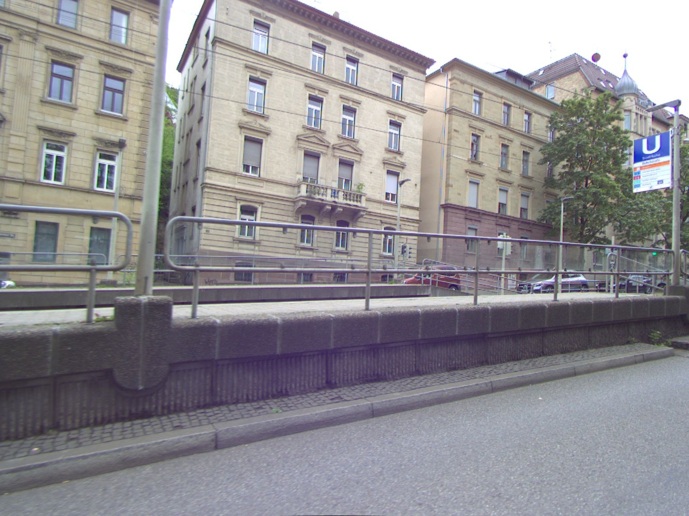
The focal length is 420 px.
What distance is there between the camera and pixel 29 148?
59.9 feet

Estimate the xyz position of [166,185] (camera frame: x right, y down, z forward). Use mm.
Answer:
(-15913, -6201, 37722)

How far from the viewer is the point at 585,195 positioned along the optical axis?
109ft

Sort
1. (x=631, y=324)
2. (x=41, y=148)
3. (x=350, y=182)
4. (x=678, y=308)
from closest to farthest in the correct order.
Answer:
(x=631, y=324)
(x=678, y=308)
(x=41, y=148)
(x=350, y=182)

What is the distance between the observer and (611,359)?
6403 millimetres

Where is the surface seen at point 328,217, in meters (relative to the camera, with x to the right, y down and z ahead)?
(-0.97, -2.36, 25.85)

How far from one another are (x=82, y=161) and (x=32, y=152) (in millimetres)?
1877

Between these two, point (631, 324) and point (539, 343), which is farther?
point (631, 324)

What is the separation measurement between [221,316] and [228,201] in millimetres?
19820

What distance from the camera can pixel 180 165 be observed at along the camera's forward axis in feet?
93.9

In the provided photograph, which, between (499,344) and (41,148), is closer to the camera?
(499,344)

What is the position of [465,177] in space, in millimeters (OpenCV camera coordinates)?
(9123, -5822, 32109)

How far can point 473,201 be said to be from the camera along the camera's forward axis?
32.7 meters

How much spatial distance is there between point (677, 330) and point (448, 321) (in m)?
6.38

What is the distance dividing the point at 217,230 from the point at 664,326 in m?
19.3

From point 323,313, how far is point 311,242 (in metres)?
21.1

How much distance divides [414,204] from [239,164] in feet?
40.8

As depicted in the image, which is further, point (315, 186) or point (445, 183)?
point (445, 183)

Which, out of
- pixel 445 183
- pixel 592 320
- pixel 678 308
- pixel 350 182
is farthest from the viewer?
pixel 445 183

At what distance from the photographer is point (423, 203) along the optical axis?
33.1 meters

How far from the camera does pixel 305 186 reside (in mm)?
24275

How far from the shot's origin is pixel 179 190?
28307mm

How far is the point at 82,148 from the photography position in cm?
1931
